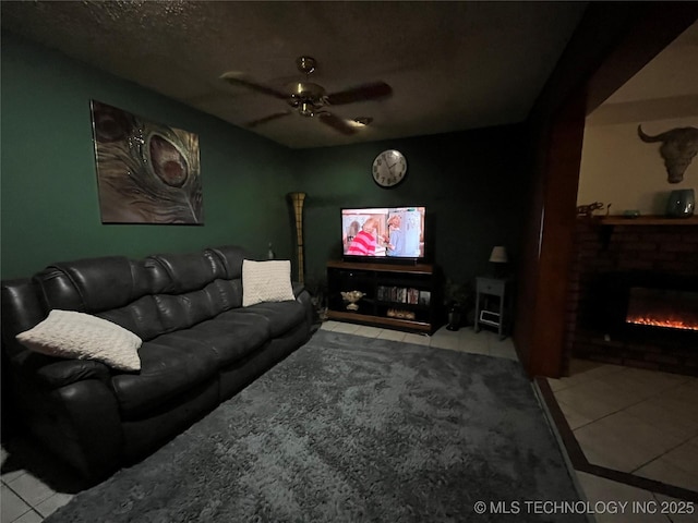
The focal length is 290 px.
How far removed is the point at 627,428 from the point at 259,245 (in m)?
3.68

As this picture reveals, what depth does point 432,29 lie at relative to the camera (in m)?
1.62

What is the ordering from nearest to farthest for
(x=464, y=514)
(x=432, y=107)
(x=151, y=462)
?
1. (x=464, y=514)
2. (x=151, y=462)
3. (x=432, y=107)

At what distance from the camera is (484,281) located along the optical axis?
3.12 m

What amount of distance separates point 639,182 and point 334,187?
10.6 feet

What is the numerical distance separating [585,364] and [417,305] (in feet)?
5.12

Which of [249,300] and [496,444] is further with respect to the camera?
[249,300]

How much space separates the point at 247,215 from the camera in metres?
3.51

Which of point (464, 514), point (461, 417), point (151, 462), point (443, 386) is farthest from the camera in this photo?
point (443, 386)

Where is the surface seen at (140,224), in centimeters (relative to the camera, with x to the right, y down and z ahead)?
(-175, -31, 240)

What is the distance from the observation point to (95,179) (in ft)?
6.85

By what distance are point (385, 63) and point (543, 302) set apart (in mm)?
2076

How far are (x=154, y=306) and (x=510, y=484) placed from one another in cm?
248

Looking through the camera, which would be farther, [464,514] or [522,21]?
[522,21]

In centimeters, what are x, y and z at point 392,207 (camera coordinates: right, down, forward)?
(51, -64, 342)

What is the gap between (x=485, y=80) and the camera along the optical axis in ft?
7.18

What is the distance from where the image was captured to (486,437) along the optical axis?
164 cm

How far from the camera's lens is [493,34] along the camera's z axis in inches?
64.9

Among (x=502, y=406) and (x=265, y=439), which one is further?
(x=502, y=406)

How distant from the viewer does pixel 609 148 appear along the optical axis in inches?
103

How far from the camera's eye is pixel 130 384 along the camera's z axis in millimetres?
1435

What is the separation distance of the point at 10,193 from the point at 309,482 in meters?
2.35

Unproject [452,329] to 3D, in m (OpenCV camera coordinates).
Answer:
(1.21, 0.80, 3.35)
